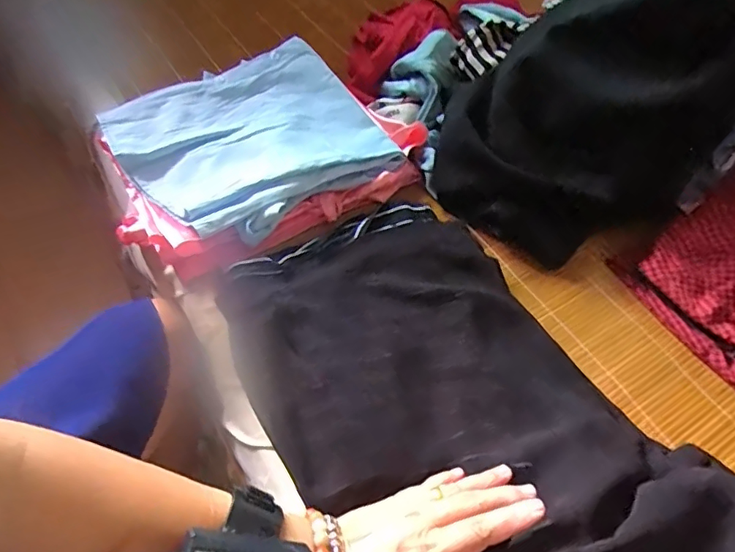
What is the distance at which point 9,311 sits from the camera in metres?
1.323

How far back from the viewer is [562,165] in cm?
53.4

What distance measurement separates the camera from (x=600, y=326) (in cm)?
51.3

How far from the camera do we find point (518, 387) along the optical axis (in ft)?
1.438

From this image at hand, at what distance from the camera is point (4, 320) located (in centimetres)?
132.5

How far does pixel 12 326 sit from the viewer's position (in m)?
1.342

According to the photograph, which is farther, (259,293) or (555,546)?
(259,293)

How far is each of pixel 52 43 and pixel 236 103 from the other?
0.933 ft

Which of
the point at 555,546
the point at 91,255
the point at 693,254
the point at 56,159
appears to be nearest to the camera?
the point at 555,546

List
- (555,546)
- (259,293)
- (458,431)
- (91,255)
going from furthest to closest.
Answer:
1. (91,255)
2. (259,293)
3. (458,431)
4. (555,546)

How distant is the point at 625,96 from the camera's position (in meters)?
0.509

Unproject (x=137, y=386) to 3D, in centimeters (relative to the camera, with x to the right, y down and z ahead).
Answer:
(-22.6, 10.8, 50.0)

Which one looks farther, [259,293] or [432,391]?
[259,293]

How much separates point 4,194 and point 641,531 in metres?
1.212

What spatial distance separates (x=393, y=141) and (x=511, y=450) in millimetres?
352

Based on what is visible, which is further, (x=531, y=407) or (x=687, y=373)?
(x=687, y=373)

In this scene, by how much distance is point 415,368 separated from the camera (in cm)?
43.6

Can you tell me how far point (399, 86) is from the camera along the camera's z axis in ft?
2.132

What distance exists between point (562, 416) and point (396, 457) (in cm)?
13.5

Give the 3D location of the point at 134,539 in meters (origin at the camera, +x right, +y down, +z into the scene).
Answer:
(-0.127, 0.143, 0.276)

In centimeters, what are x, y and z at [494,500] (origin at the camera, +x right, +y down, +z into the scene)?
(8.4, 14.9, 35.6)

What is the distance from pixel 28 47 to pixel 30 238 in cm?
64.7

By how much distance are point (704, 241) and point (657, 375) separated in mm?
150
